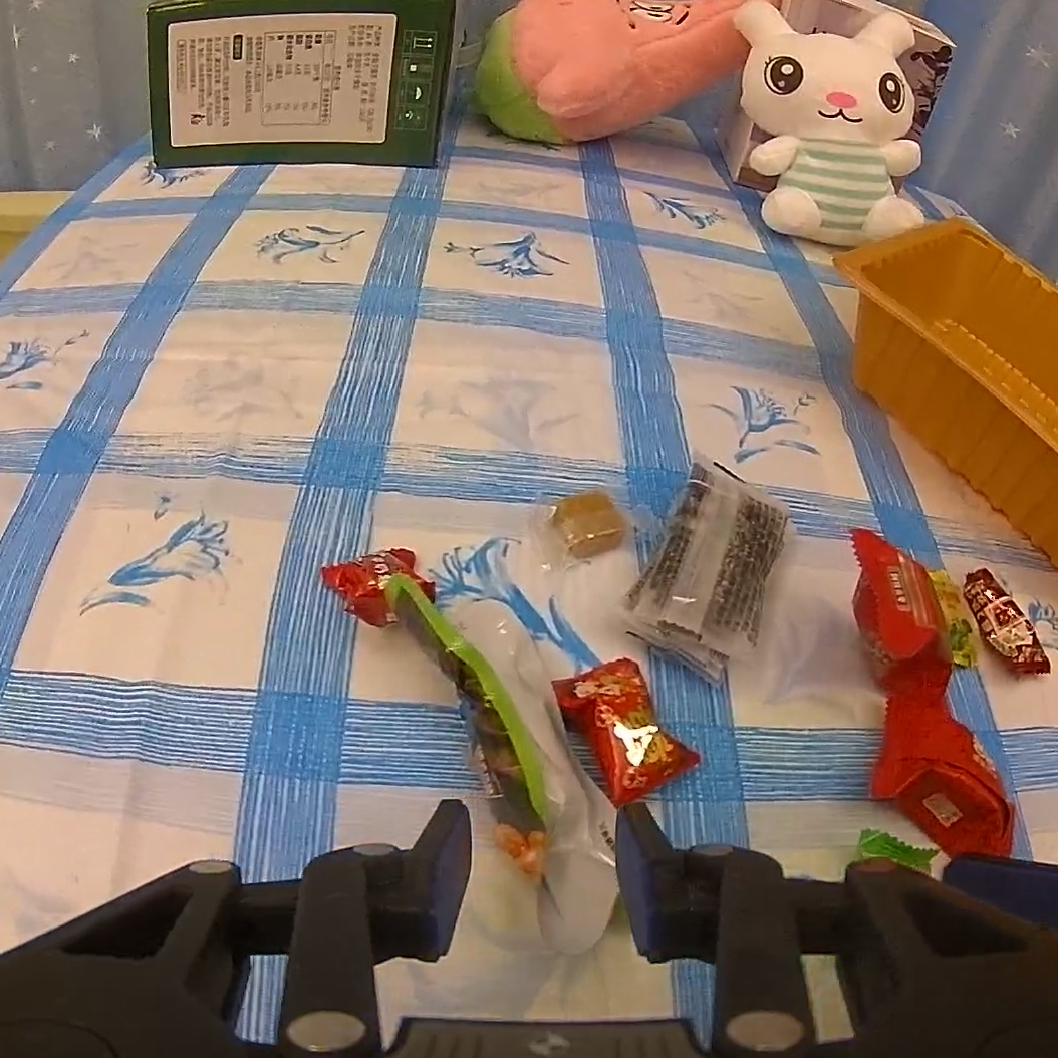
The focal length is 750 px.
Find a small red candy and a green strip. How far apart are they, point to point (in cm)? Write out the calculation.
Small red candy: pixel (625, 743), depth ≈ 20.4 cm
Green strip: pixel (495, 724), depth ≈ 19.5 cm
Difference in the image plane ≈ 3.6 cm
Depth difference = 20.4 - 19.5 = 0.9 cm
Straight-line distance = √(difference in the image plane² + depth difference²) = √(3.6² + 0.9²) = 3.7 cm
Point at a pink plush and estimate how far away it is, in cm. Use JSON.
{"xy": [606, 60], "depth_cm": 39.7}
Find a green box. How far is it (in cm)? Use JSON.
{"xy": [299, 79], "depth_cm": 35.6}
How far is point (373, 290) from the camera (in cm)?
32.9
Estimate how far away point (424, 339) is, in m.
0.31
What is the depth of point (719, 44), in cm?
40.7
